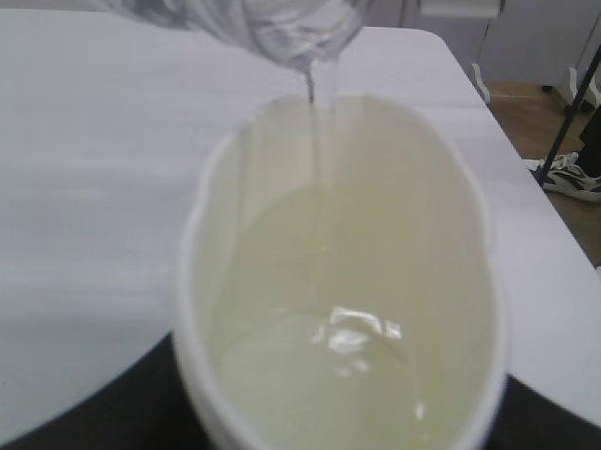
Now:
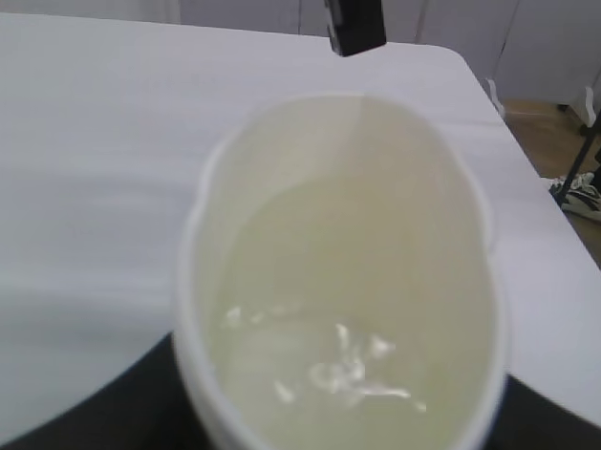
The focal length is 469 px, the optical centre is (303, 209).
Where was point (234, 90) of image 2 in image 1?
[217, 81]
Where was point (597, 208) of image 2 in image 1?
[583, 188]
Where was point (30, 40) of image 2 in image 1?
[7, 36]
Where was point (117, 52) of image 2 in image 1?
[96, 45]
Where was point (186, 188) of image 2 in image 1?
[172, 182]
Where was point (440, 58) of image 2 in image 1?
[422, 44]
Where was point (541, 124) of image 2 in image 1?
[526, 106]
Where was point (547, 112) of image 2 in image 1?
[532, 94]
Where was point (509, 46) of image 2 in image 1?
[493, 28]
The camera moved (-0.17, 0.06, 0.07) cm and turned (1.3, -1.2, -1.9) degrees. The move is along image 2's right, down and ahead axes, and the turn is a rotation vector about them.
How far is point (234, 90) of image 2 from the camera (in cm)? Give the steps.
Same point in image 1: (217, 81)
Lens distortion: small
With the camera's turn undone = (217, 81) rotated by (-1.3, 1.2, 1.9) degrees = (232, 90)
Disparity in x = 232 - 234 = -2 px, too small to triangulate
Depth by eye: about 36.9 cm
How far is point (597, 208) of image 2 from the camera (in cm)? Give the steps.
Same point in image 1: (583, 188)
Lens distortion: small
With the camera's turn undone = (583, 188) rotated by (-1.3, 1.2, 1.9) degrees = (597, 208)
Disparity in x = 597 - 597 = 0 px, too small to triangulate
Depth by eye: about 146.8 cm
